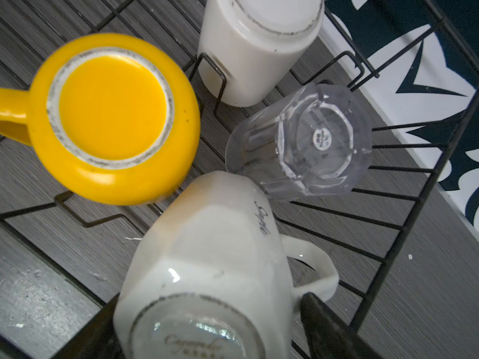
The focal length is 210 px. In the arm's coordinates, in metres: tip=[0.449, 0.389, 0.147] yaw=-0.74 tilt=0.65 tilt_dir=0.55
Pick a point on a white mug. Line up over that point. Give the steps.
White mug: pixel (252, 47)
Spot straight below the gripper: (219, 302)
Offset right in the image ~ 0.022 m
Offset up in the image ~ 0.136 m
Image right, in the arm's axes = (cos(yaw), sin(yaw)) = (cos(-0.74), sin(-0.74)) = (0.738, -0.674)
Image up, in the arm's axes = (-sin(yaw), cos(yaw)) = (0.674, 0.738)
Move = offset right * image right + offset up * image up = 0.022 * (0.738, -0.674) + 0.136 * (0.674, 0.738) = (0.108, 0.086) m
Target = tip + move = (0.449, 0.389) + (0.108, 0.086) = (0.557, 0.475) m
Distance to move = sqrt(0.108**2 + 0.086**2) = 0.138 m
Lined up before moving (within 0.02 m)? 0.138 >= 0.02, so no
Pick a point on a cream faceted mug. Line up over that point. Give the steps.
Cream faceted mug: pixel (206, 254)
Spot straight below the gripper: (219, 302)
Offset right in the image ~ -0.012 m
Offset up in the image ~ 0.025 m
Image right, in the arm's axes = (cos(yaw), sin(yaw)) = (cos(-0.74), sin(-0.74)) = (0.738, -0.674)
Image up, in the arm's axes = (-sin(yaw), cos(yaw)) = (0.674, 0.738)
Move = offset right * image right + offset up * image up = -0.012 * (0.738, -0.674) + 0.025 * (0.674, 0.738) = (0.008, 0.027) m
Target = tip + move = (0.449, 0.389) + (0.008, 0.027) = (0.457, 0.416) m
Distance to move = sqrt(0.008**2 + 0.027**2) = 0.028 m
Lined up before moving (within 0.02 m)? 0.028 >= 0.02, so no
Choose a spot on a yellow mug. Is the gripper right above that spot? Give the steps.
Yellow mug: pixel (113, 108)
Spot straight below the gripper: (219, 302)
Offset right in the image ~ -0.049 m
Offset up in the image ~ 0.077 m
Image right, in the arm's axes = (cos(yaw), sin(yaw)) = (cos(-0.74), sin(-0.74)) = (0.738, -0.674)
Image up, in the arm's axes = (-sin(yaw), cos(yaw)) = (0.674, 0.738)
Move = offset right * image right + offset up * image up = -0.049 * (0.738, -0.674) + 0.077 * (0.674, 0.738) = (0.016, 0.090) m
Target = tip + move = (0.449, 0.389) + (0.016, 0.090) = (0.465, 0.479) m
Distance to move = sqrt(0.016**2 + 0.090**2) = 0.091 m
Lined up (within 0.02 m)? 0.091 >= 0.02, so no
